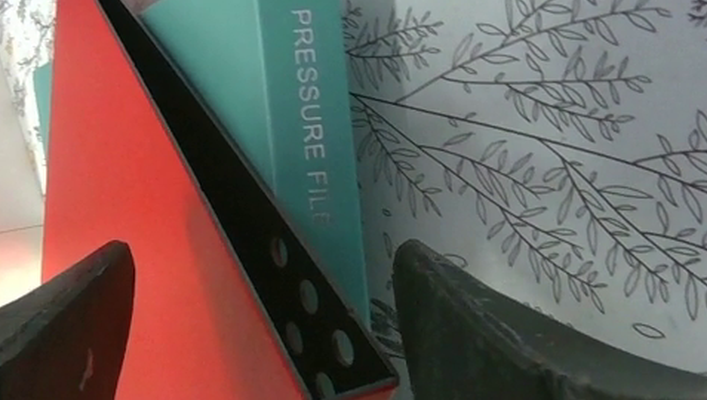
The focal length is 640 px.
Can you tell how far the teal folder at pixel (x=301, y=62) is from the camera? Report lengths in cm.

About 16 centimeters.

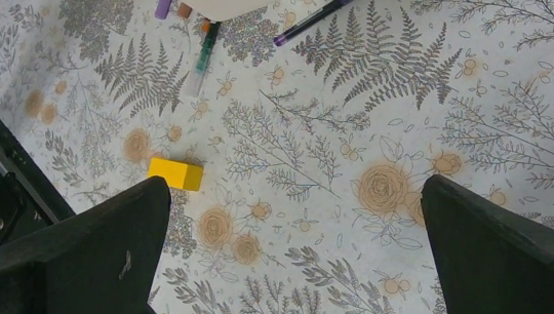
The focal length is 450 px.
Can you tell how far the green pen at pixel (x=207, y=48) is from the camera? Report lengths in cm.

About 48 centimeters.

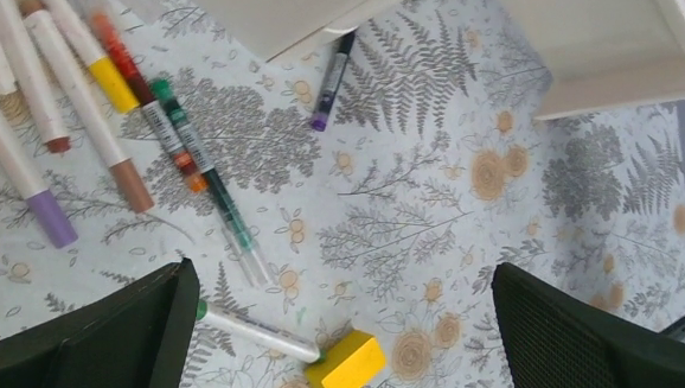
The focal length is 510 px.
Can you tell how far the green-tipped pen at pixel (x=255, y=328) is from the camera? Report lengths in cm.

About 32 centimeters.

